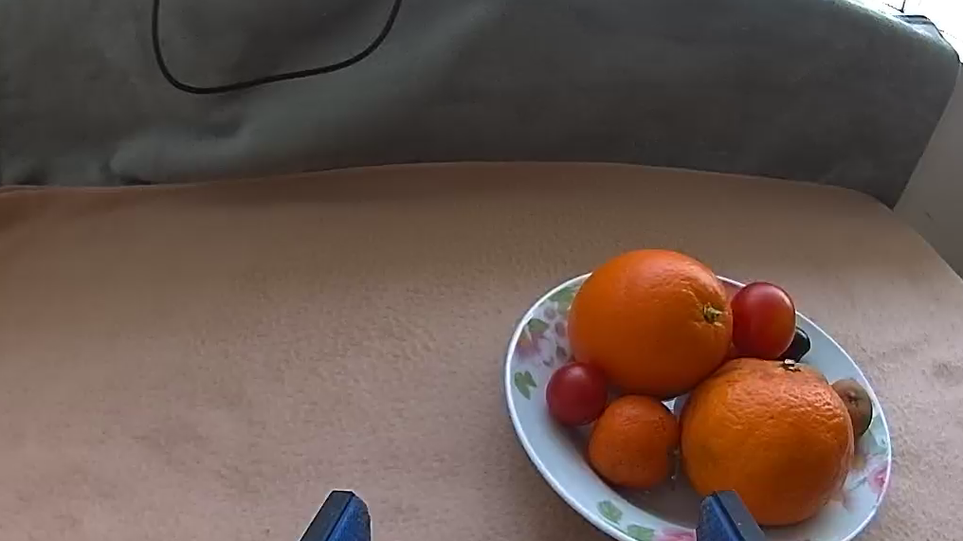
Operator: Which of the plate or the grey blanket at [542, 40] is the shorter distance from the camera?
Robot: plate
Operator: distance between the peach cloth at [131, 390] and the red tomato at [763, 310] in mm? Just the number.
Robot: 294
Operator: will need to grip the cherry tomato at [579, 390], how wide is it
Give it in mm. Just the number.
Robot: 24
